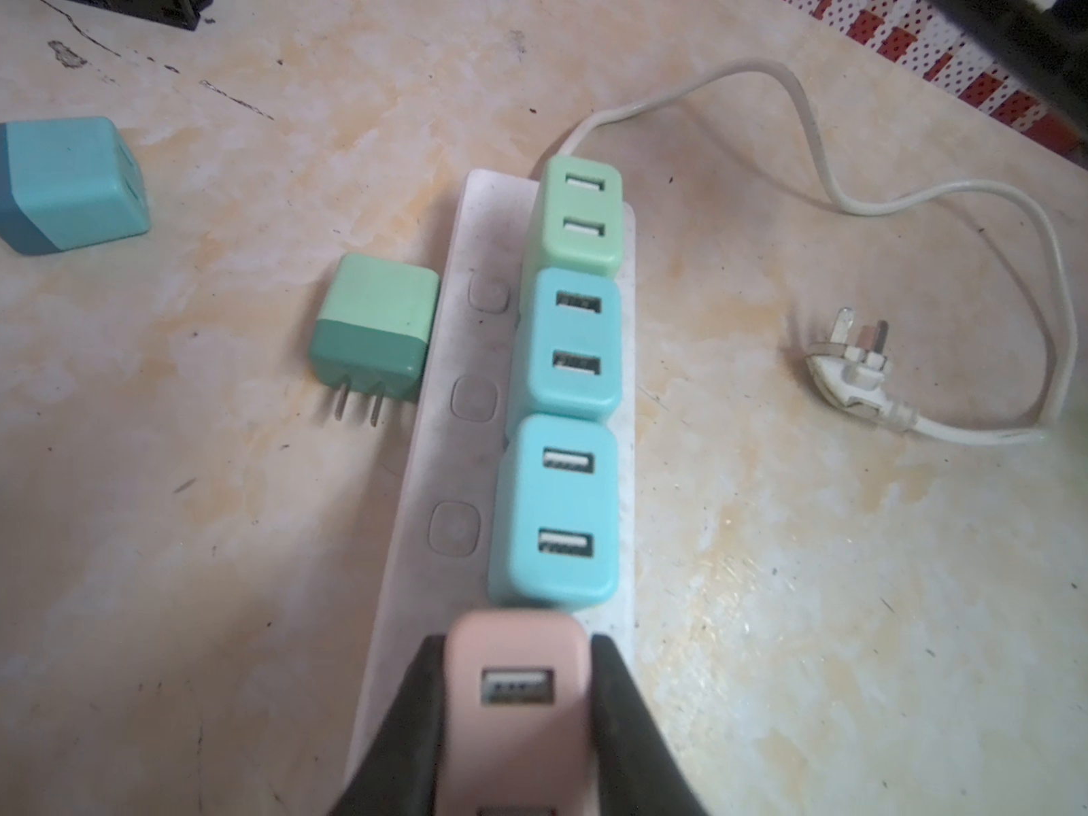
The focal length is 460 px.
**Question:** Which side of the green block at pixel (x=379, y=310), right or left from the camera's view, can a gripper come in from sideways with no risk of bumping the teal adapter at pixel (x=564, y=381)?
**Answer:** left

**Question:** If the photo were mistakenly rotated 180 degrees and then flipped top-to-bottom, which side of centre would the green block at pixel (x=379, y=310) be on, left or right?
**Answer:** right

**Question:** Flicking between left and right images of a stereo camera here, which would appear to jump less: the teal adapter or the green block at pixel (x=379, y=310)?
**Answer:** the green block

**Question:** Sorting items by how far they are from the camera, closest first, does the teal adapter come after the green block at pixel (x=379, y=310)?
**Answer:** no

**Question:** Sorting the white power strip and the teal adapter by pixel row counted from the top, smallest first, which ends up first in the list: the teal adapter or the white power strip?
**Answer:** the teal adapter

